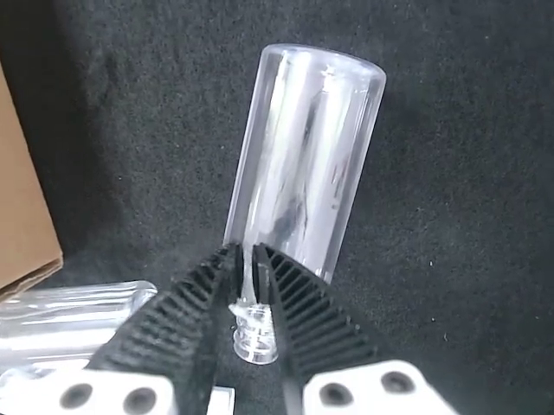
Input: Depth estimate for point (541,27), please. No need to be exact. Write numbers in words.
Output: fifteen centimetres
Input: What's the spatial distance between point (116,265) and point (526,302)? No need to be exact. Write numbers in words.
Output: eighteen centimetres
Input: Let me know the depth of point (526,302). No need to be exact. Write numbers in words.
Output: sixteen centimetres
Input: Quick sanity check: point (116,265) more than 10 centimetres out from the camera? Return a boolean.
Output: true
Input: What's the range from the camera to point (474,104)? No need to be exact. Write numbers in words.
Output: fifteen centimetres
